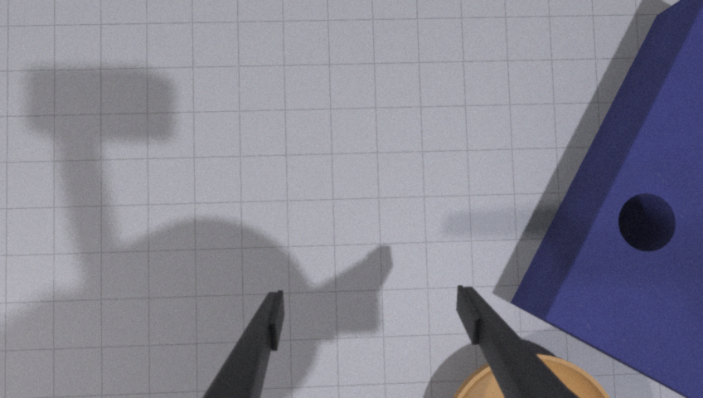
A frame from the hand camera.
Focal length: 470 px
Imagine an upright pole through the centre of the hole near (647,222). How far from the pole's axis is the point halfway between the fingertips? About 12.7 cm
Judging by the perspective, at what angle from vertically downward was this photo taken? About 3°
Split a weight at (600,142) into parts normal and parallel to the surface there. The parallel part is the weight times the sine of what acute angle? About 90°
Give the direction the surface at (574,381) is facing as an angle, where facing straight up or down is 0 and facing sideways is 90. About 54°
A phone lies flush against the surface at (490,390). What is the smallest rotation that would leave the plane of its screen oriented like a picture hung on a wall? About 90°
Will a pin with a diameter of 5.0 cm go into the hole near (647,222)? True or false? False
